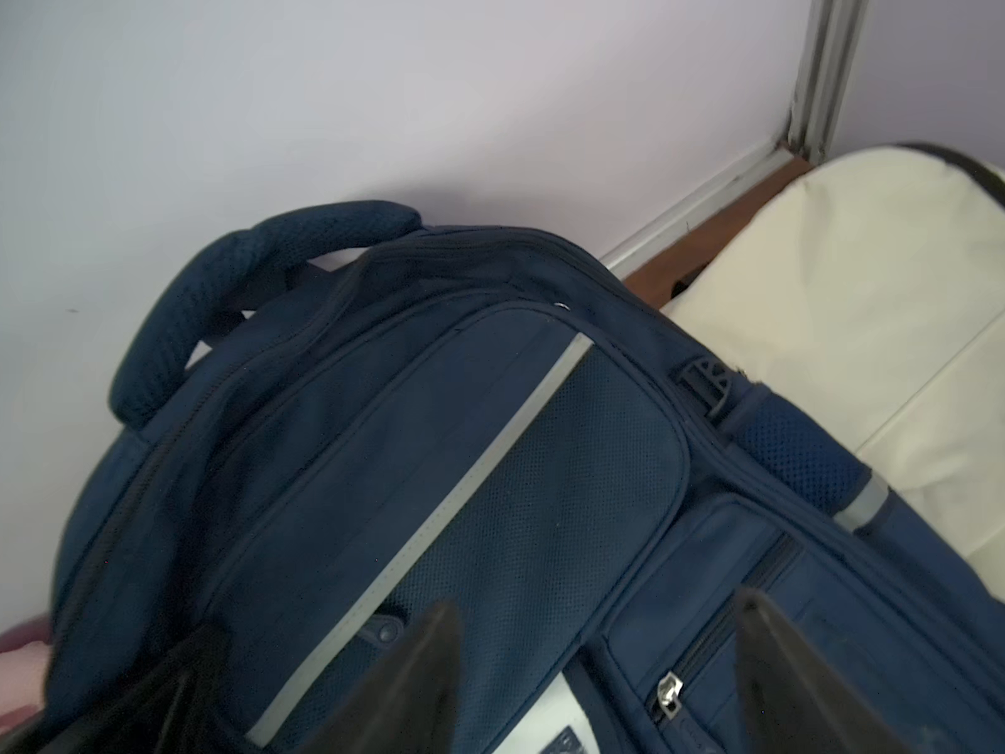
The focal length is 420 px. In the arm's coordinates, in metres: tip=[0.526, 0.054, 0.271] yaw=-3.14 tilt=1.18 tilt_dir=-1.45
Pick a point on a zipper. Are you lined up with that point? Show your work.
Zipper: at (663, 705)
Going straight down, the gripper lands at: (650, 695)
Gap right in the picture ≈ 0.006 m
Gap up in the picture ≈ -0.004 m
Picture right, in the arm's axes = (cos(yaw), sin(yaw)) = (cos(-3.14), sin(-3.14)) = (-1.000, -0.002)
Picture up, in the arm's axes = (-sin(yaw), cos(yaw)) = (0.002, -1.000)
Move = gap right × picture right + gap up × picture up = 0.006 × (-1.000, -0.002) + (-0.004) × (0.002, -1.000) = (-0.006, 0.004) m
Goal = tip + move = (0.526, 0.054) + (-0.006, 0.004) = (0.520, 0.058) m
Length of the move = √((-0.006)² + 0.004²) = 0.007 m
Lined up (within 0.02 m)? 0.007 < 0.02, so yes
